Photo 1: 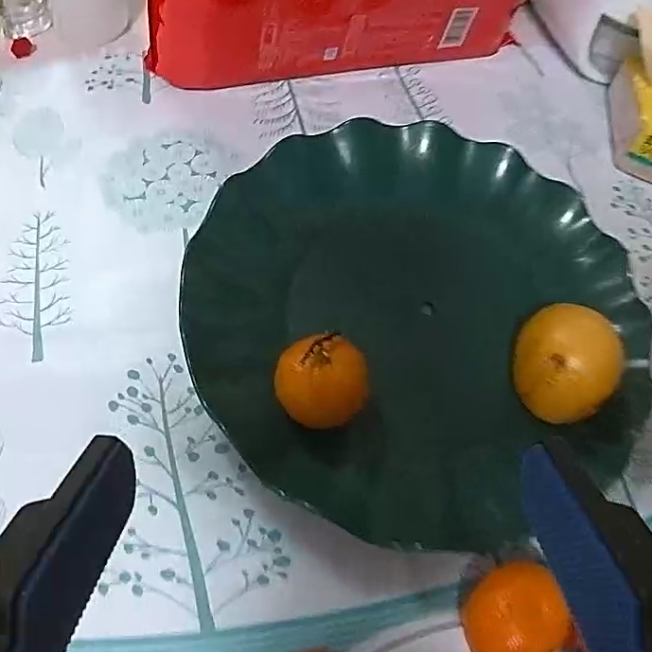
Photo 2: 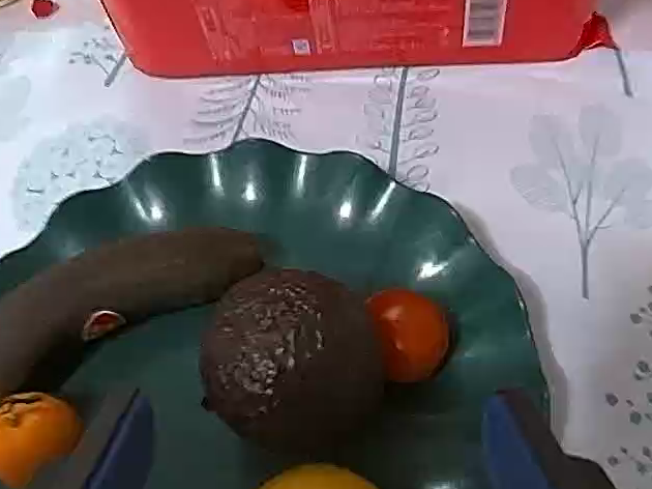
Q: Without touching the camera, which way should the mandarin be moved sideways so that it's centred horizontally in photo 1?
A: left
